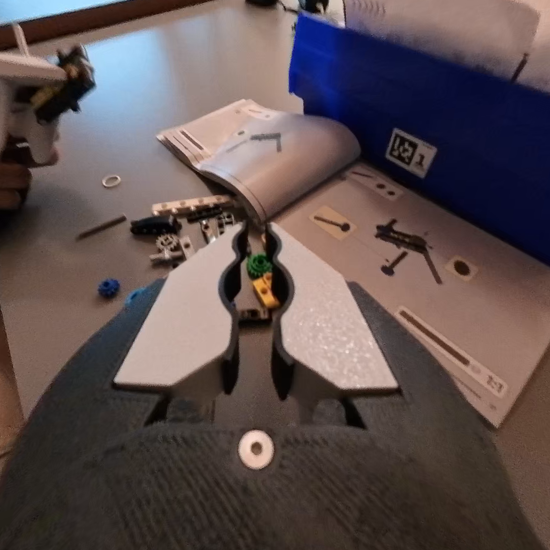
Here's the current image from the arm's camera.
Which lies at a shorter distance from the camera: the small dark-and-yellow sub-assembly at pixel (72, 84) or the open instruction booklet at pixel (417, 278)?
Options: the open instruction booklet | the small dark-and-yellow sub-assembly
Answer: the small dark-and-yellow sub-assembly
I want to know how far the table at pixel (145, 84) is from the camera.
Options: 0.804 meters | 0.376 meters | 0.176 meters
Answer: 0.376 meters
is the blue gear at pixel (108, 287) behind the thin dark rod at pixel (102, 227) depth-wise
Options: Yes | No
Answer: No
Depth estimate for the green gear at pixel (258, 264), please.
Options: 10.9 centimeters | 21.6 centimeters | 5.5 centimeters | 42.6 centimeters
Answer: 21.6 centimeters
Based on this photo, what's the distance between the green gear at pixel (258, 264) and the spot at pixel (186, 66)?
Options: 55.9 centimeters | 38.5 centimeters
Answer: 38.5 centimeters
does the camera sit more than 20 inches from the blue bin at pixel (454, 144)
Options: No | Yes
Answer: No
